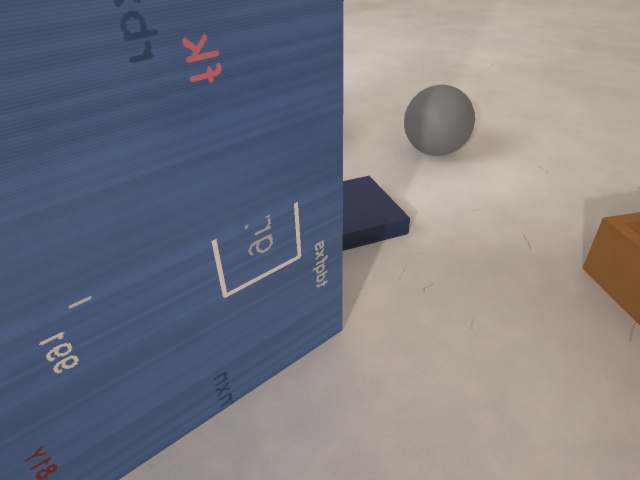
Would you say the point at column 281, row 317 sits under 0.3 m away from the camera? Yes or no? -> Yes
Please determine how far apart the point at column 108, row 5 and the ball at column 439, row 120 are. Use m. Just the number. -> 0.218
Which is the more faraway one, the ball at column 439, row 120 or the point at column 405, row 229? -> ball at column 439, row 120
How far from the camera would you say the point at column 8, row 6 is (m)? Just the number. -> 0.072
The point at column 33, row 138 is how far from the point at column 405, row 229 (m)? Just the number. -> 0.174
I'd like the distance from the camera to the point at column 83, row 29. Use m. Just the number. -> 0.080
